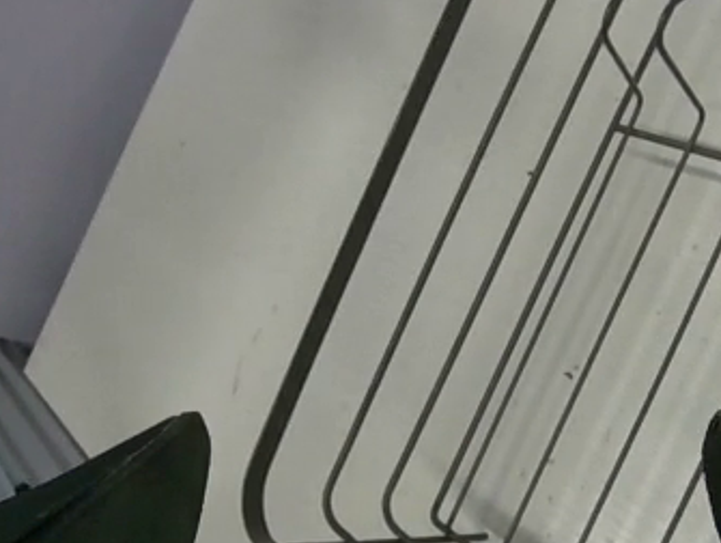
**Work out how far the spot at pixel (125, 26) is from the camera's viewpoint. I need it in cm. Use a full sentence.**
From the lens, the spot at pixel (125, 26) is about 72.9 centimetres away.

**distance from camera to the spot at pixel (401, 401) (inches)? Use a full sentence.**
Relative to the camera, the spot at pixel (401, 401) sits at a depth of 17.1 inches.

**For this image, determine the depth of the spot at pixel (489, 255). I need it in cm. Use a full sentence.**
In camera coordinates, the spot at pixel (489, 255) has a depth of 42.0 centimetres.

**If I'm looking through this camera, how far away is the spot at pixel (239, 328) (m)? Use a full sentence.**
Along the camera's viewing axis, the spot at pixel (239, 328) is 0.545 metres out.

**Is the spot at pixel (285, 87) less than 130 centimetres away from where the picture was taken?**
Yes

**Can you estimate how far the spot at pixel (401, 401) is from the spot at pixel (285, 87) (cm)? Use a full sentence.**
The distance of the spot at pixel (285, 87) from the spot at pixel (401, 401) is about 25.2 centimetres.

